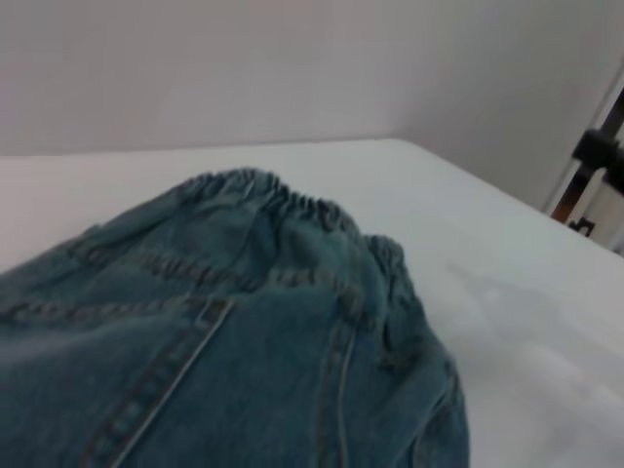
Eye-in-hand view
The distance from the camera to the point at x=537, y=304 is 43.7 cm.
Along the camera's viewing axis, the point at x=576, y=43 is 89.5 cm out.
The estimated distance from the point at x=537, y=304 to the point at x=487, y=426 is 15.6 cm.
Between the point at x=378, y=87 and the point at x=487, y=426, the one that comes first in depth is the point at x=487, y=426.
